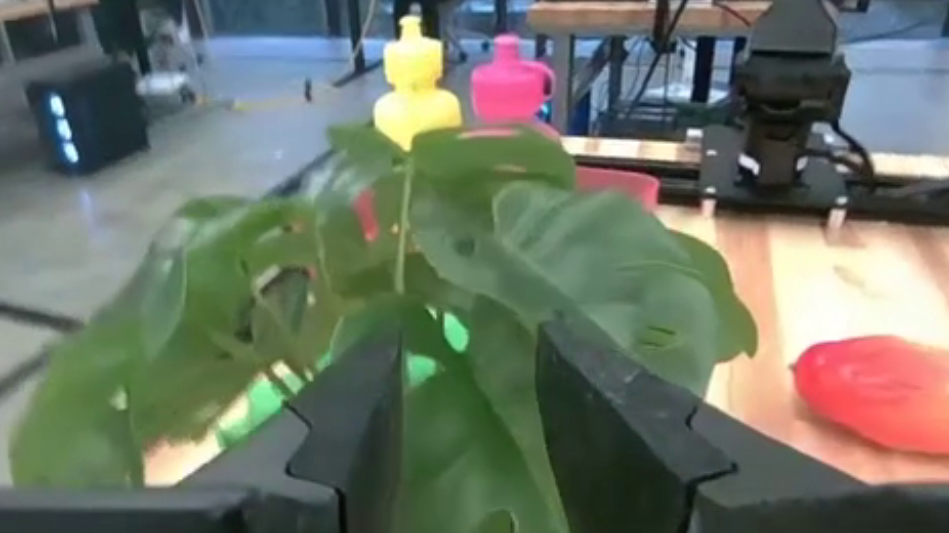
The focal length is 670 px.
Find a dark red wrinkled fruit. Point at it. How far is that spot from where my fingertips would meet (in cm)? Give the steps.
Where the fingertips would meet: at (477, 348), depth ≈ 11.0 cm
Dark red wrinkled fruit: at (929, 400), depth ≈ 32.3 cm
Forward = object depth - fingertip depth = 32.3 - 11.0 = 21.3 cm
Right of the fingertips ≈ 24.3 cm
Down from the fingertips ≈ 6.4 cm
Straight-line distance = √(forward² + right² + down²) = √(21.3² + 24.3² + 6.4²) = 32.9 cm
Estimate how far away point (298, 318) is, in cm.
15.3
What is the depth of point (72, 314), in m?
2.254
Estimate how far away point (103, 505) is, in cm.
3.4
